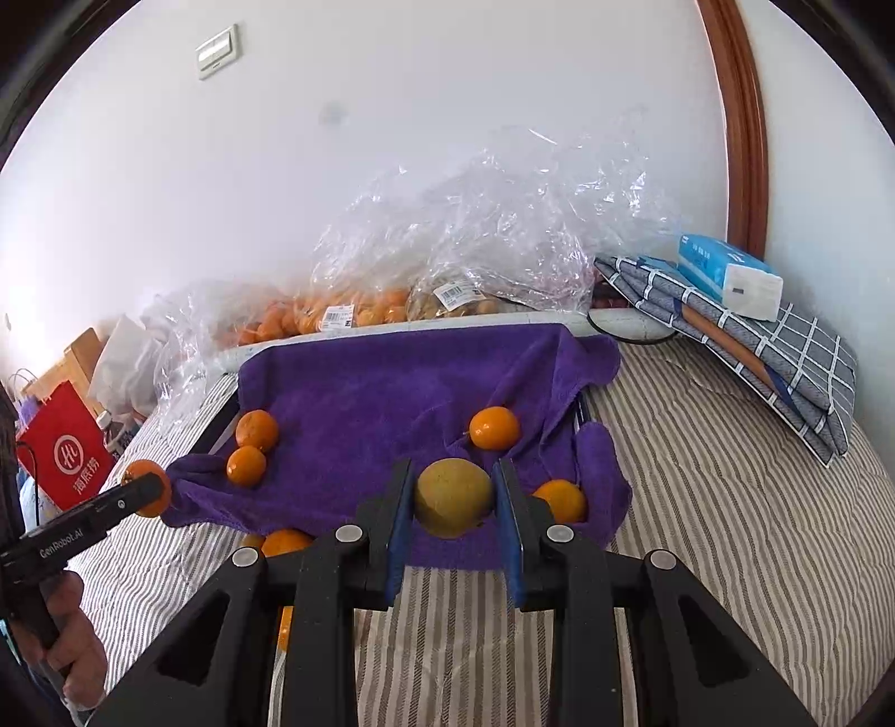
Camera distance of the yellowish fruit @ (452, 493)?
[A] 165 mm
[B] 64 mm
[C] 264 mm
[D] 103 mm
[D] 103 mm
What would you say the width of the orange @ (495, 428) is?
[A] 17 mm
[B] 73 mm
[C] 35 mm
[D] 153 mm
[C] 35 mm
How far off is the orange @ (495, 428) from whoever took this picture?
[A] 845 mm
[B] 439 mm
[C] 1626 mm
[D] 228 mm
[D] 228 mm
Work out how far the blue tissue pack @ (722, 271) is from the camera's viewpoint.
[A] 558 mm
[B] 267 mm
[B] 267 mm
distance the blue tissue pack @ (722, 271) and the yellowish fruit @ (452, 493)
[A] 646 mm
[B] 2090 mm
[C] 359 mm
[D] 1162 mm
[C] 359 mm
